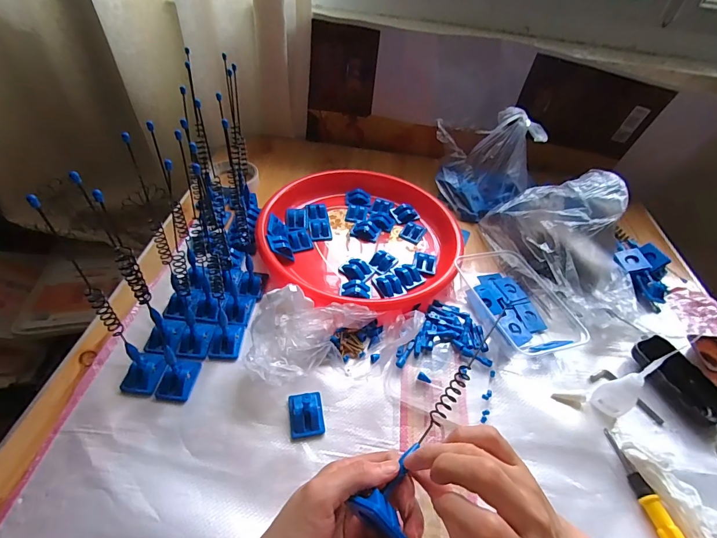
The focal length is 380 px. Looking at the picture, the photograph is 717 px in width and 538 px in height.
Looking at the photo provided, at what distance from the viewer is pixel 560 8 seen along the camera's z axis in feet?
2.314

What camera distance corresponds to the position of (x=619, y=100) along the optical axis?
0.679 m

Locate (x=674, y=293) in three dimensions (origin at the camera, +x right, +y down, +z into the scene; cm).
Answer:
(48.6, 3.7, 58.2)

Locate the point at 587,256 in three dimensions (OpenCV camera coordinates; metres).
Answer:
(0.352, -0.019, 0.581)

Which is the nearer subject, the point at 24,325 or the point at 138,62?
the point at 138,62

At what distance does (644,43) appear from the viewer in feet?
2.438

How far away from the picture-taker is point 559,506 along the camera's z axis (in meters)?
0.362

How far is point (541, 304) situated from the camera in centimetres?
53.2

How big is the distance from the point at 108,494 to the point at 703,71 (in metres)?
1.094

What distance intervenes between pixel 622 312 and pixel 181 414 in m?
0.553

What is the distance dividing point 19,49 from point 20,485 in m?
0.840

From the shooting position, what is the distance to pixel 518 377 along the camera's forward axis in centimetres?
45.9

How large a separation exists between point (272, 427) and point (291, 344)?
0.084m

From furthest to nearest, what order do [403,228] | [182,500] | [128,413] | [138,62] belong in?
[138,62] > [403,228] > [128,413] > [182,500]

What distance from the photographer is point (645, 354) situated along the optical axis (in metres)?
0.469

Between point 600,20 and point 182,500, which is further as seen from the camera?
point 600,20

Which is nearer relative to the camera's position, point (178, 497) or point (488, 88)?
point (178, 497)

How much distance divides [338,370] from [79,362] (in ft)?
0.932

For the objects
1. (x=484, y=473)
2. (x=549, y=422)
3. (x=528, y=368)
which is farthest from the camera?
(x=528, y=368)

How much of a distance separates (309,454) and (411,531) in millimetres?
153

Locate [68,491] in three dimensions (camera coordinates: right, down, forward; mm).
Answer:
(-249, 191, 326)

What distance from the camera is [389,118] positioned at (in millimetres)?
785

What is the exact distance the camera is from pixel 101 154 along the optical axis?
0.892 metres
